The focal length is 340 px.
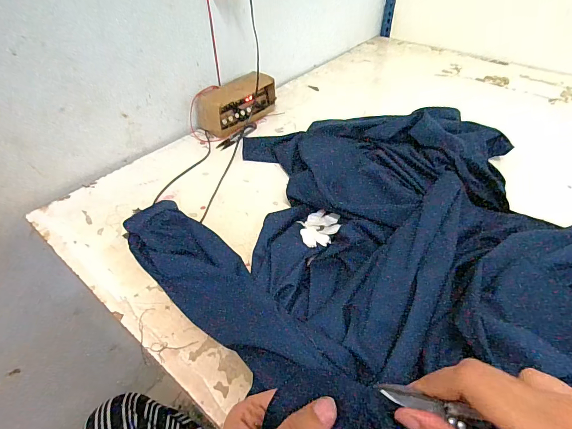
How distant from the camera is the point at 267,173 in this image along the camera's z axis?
25.25 inches

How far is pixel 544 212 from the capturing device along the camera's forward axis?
0.544 meters

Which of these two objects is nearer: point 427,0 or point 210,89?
point 210,89

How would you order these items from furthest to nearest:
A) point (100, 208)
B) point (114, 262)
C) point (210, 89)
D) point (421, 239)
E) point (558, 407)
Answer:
point (210, 89), point (100, 208), point (114, 262), point (421, 239), point (558, 407)

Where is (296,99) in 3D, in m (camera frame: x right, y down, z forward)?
(0.028, -0.294, 0.861)

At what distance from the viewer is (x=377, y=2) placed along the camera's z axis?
111.9 cm

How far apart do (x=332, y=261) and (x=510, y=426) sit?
1.044ft

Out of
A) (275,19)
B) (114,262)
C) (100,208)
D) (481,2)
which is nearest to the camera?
(114,262)

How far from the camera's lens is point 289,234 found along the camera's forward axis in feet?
1.675

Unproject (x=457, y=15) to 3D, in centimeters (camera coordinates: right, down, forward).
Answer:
(55.1, -63.9, 108.2)

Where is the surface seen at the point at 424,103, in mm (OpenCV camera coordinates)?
(354, -281, 858)

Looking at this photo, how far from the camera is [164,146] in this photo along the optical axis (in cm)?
71.1

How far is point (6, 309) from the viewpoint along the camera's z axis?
633mm

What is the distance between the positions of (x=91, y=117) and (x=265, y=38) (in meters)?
0.480

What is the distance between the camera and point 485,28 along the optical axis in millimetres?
1076

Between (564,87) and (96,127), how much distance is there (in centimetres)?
110.5

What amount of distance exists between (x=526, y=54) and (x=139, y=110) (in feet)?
3.792

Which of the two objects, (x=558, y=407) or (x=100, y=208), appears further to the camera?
(x=100, y=208)

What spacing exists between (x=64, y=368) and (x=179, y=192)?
1.762 ft

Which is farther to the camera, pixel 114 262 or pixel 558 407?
pixel 114 262

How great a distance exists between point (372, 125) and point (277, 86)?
1.236 feet

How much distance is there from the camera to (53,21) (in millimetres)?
491

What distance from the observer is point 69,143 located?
0.580 meters
